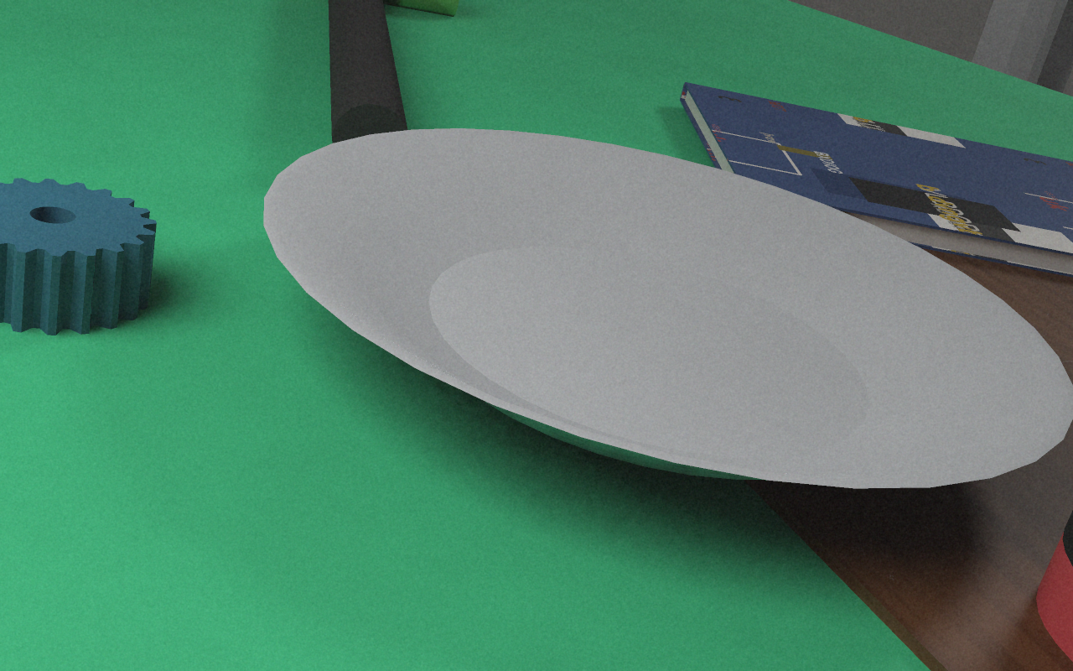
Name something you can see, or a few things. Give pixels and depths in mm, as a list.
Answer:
- plate [668,309]: 364 mm

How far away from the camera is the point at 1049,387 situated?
0.319 metres

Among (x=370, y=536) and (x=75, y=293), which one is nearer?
(x=370, y=536)

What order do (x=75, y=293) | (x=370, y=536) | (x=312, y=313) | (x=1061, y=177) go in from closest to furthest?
1. (x=370, y=536)
2. (x=75, y=293)
3. (x=312, y=313)
4. (x=1061, y=177)

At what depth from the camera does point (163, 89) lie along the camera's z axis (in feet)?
1.539

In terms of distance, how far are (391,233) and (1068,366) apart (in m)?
0.211

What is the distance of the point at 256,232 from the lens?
36.9 cm

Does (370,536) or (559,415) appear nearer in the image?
(370,536)

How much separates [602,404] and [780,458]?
0.042 m

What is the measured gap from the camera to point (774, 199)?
0.417m

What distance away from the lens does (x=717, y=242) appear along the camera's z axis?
15.99 inches

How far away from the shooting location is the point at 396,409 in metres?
0.295

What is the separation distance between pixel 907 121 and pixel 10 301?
1.705ft

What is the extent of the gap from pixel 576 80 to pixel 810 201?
0.740 ft

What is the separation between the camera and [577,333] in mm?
336

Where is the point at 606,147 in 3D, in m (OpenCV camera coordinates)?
(0.023, -0.061, 0.423)

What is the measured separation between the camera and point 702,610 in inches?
9.84

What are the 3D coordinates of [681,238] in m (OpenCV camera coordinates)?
(0.045, -0.030, 0.406)
